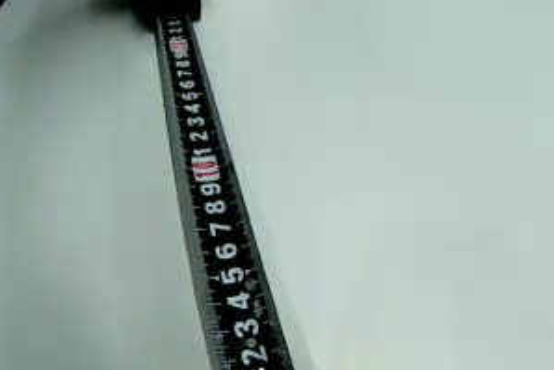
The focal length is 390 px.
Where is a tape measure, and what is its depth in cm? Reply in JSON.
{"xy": [242, 328], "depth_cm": 12.6}
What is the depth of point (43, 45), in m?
0.264
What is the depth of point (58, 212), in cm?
17.3
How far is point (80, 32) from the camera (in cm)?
26.5
